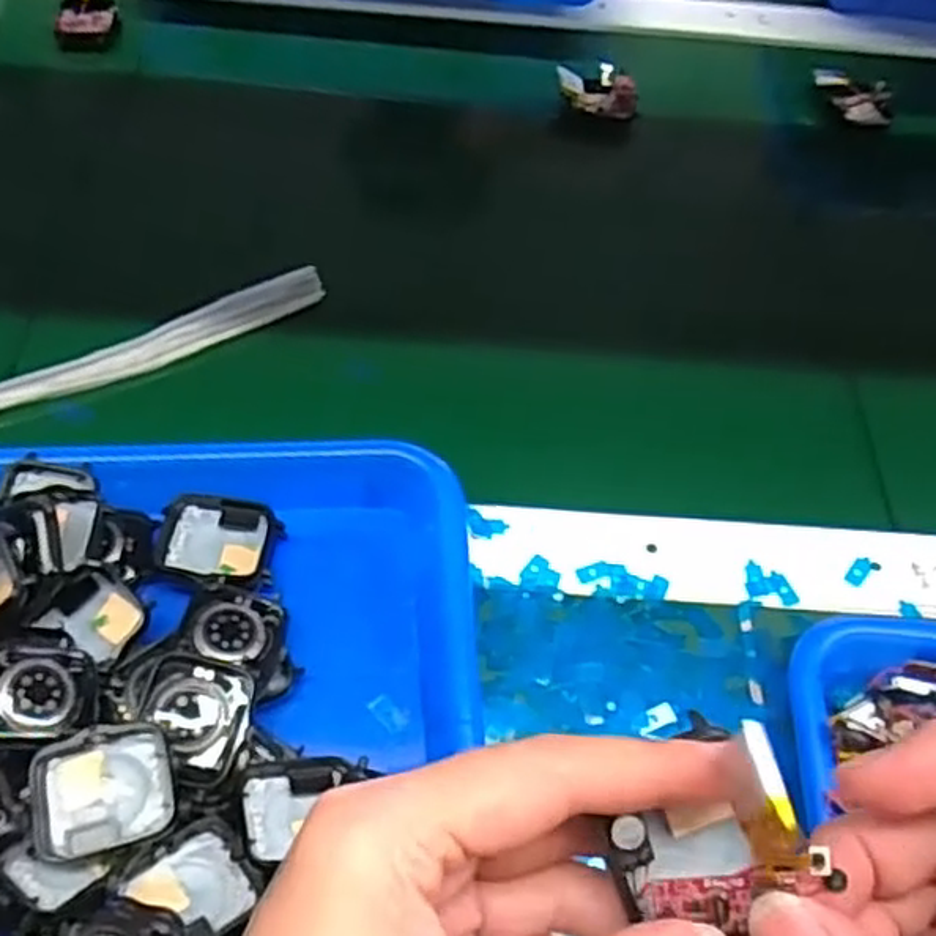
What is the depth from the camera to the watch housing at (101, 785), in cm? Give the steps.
Opposite edges: (28, 793), (174, 793)
True size parallel to the image plane ≈ 4.7 cm
Size in the image = 174 − 28 = 146 px
Focal length ≈ 970 px
Distance = focal length × true size / size in the image = 970 × 4.7 / 146 = 31.2 cm
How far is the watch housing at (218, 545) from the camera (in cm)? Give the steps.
Opposite edges: (157, 537), (280, 537)
True size parallel to the image plane ≈ 5.0 cm
Size in the image = 280 − 157 = 123 px
Distance = focal length × true size / size in the image = 970 × 5.0 / 123 = 39.4 cm
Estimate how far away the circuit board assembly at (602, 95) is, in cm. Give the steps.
Opposite edges: (559, 91), (637, 91)
True size parallel to the image plane ≈ 4.9 cm
Size in the image = 637 − 559 = 78 px
Distance = focal length × true size / size in the image = 970 × 4.9 / 78 = 60.9 cm
